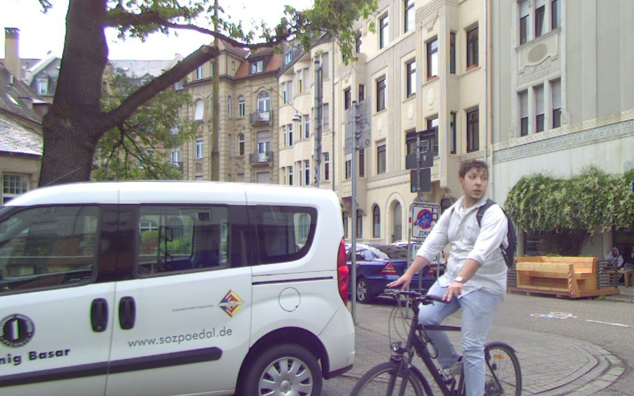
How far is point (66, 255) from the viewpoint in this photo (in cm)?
358

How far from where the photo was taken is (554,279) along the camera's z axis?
15006 millimetres

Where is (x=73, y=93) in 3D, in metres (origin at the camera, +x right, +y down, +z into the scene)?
(-4.83, -1.98, 11.19)

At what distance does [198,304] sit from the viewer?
3.83 metres

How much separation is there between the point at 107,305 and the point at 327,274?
1.60m

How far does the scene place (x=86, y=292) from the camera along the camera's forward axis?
3.58 m

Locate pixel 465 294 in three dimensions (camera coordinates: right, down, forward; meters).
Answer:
(0.96, 0.60, 3.33)

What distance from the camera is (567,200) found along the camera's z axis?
17.1 metres

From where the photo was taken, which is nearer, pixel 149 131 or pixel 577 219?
pixel 149 131

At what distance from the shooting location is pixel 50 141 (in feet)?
36.0

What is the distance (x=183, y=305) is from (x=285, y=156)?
42445 millimetres

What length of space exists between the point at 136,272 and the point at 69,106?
8.55 m

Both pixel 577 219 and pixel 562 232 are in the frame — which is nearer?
pixel 577 219

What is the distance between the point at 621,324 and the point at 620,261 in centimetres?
899

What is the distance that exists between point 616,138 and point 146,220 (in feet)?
56.8

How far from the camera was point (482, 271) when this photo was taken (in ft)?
11.4

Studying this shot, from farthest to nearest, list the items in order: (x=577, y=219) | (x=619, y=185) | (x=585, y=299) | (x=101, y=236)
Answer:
(x=577, y=219) → (x=619, y=185) → (x=585, y=299) → (x=101, y=236)

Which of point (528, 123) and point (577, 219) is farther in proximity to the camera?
point (528, 123)

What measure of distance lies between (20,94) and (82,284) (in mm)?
40434

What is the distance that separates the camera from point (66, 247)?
358cm

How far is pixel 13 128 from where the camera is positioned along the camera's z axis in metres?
26.6

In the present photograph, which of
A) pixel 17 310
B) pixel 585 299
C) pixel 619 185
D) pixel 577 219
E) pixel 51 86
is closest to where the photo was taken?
pixel 17 310

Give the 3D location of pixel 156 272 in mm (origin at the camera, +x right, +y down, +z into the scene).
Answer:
(-1081, 490, 3693)
